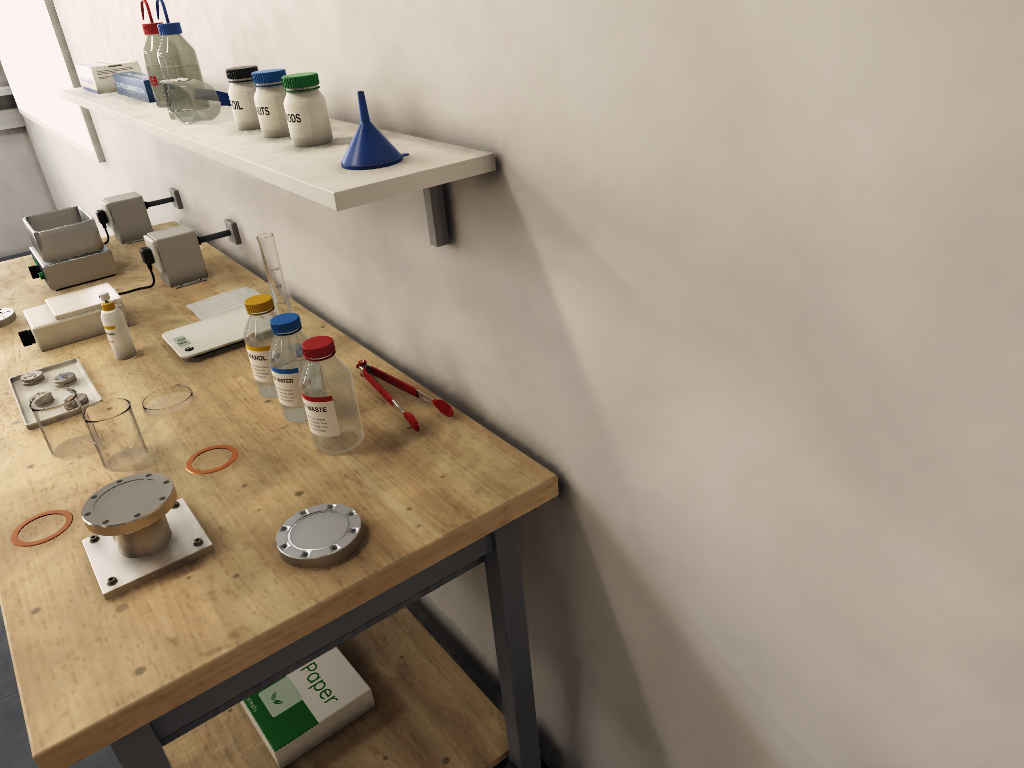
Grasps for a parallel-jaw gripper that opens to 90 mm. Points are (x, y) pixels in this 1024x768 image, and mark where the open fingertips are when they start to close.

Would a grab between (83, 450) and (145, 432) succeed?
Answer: No

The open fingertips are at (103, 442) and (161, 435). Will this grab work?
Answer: No

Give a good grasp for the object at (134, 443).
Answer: [[89, 443], [145, 421]]

